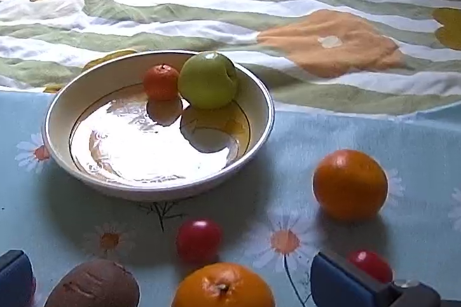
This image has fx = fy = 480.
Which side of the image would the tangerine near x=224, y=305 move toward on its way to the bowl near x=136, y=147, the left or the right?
left
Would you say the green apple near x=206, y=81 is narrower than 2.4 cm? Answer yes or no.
no
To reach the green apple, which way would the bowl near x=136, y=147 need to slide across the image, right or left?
right
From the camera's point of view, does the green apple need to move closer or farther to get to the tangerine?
closer
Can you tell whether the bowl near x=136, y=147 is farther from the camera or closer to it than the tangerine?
farther
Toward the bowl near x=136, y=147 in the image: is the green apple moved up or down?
down
